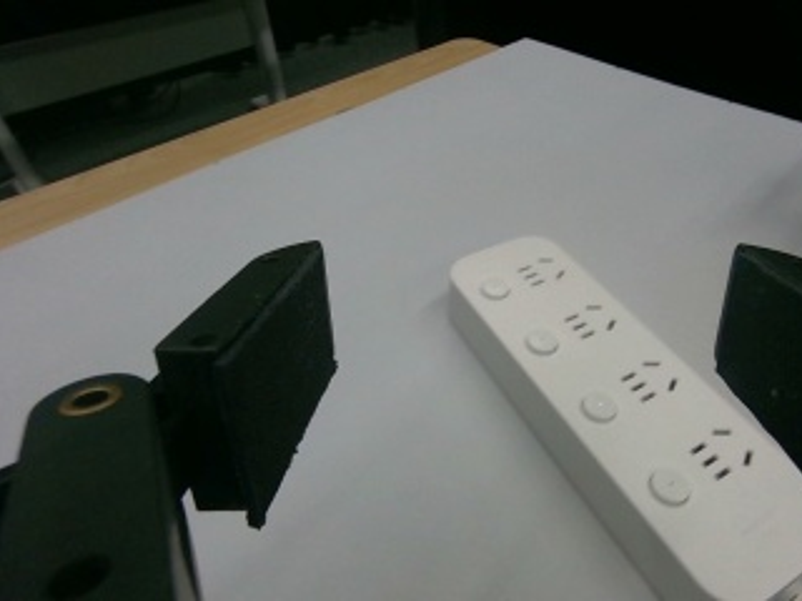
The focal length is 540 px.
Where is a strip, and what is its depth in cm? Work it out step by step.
Location: (632, 401)
Edge pixels: (565, 471), (688, 368)
Size in pixels = sqrt((688 - 565)^2 + (471 - 368)^2) = 160 px
True size: about 7.2 cm
Distance from the camera = focal length * true size / size in pixels = 540 * 7.2 / 160 = 24.3 cm
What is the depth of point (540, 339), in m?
0.26
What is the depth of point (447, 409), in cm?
26.4
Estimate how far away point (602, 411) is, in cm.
22.6
